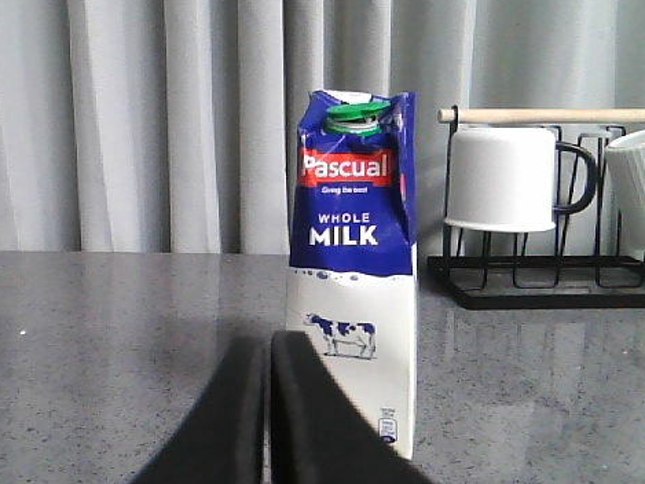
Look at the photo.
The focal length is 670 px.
Input: In terms of depth, which comes first from the camera: point (363, 150) or point (239, 143)?
(A) point (239, 143)
(B) point (363, 150)
Output: (B)
Input: i need the depth for point (39, 451)
(A) 18.2 cm
(B) 38.1 cm
Output: (B)
Input: which is nearer, point (169, 413) or point (545, 371)
(A) point (545, 371)
(B) point (169, 413)
Output: (B)
Input: depth of point (206, 19)
(A) 142.4 cm
(B) 73.9 cm
Output: (B)
Input: Find the distance between point (505, 18) and the camera.
(A) 151.7 cm
(B) 299.1 cm
(C) 77.0 cm
Output: (C)
Input: Straight-line distance, point (505, 18) to point (39, 451)?
(A) 65.1 cm
(B) 123.7 cm
(C) 34.2 cm
(D) 235.0 cm
Output: (A)
Input: Work out how far point (239, 143) is from point (169, 413).
(A) 42.0 cm
(B) 21.9 cm
Output: (A)
